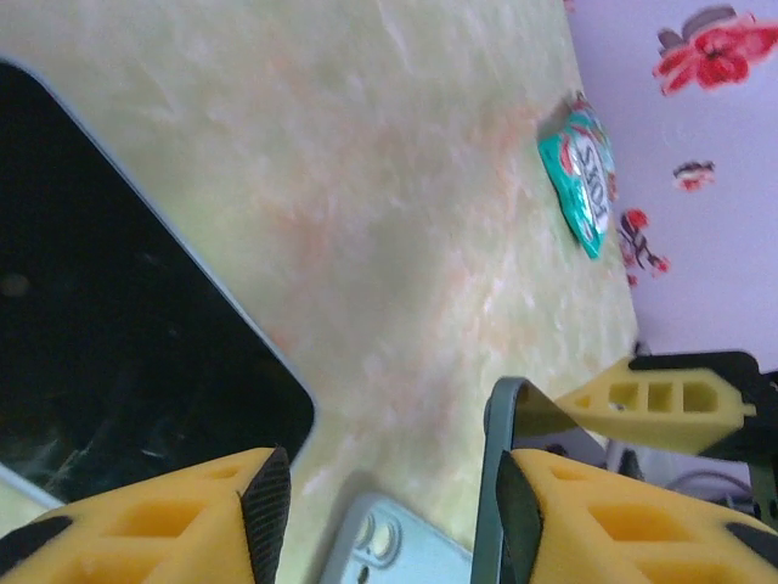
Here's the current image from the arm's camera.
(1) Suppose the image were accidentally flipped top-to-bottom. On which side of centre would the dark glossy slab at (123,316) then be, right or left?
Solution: Left
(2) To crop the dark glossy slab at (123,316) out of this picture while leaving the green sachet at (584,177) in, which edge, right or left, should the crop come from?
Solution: Left
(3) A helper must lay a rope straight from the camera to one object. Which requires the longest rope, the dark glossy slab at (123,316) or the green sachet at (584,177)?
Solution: The green sachet
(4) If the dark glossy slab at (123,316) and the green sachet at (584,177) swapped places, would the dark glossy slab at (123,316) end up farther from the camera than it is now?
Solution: Yes
